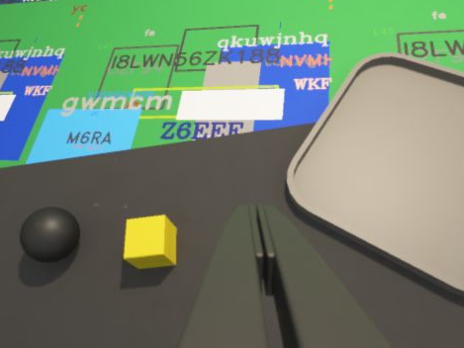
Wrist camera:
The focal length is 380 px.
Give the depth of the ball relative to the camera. The distance from the camera to the ball is 25.9 centimeters.
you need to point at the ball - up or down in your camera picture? Aiming the end effector at the ball requires, in the camera image, a move down.
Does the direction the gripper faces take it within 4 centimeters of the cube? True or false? false
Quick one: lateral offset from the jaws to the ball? The off-center distance of the ball from the gripper centerline is 12.9 centimeters left.
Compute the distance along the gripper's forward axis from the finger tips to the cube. In the pointing direction, the distance still to close between the jaws and the cube is 10.5 centimeters.
